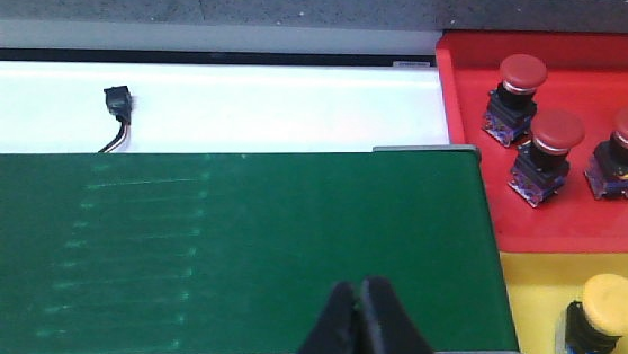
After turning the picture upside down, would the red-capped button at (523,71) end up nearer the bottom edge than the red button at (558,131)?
yes
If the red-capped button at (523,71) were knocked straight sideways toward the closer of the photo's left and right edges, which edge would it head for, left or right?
right
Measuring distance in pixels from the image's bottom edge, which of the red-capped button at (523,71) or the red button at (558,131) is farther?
the red-capped button
